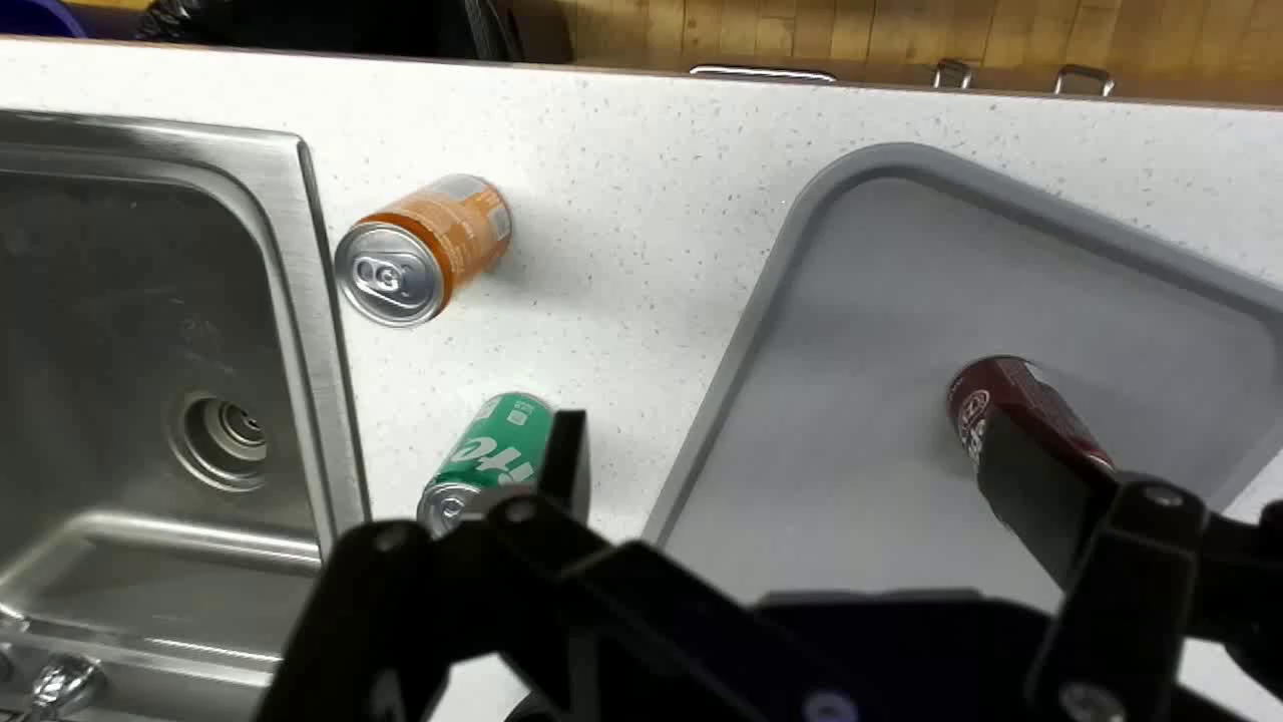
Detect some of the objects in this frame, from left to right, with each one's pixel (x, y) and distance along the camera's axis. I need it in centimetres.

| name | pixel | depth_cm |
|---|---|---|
| stainless steel sink | [179, 466] | 73.5 |
| orange soda can | [406, 260] | 34.2 |
| green soda can | [504, 444] | 42.7 |
| gray tray | [820, 451] | 46.7 |
| dark red soda can | [985, 384] | 40.1 |

